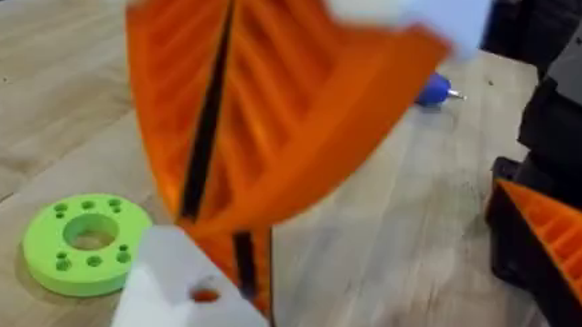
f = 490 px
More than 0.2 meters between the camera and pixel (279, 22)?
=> no
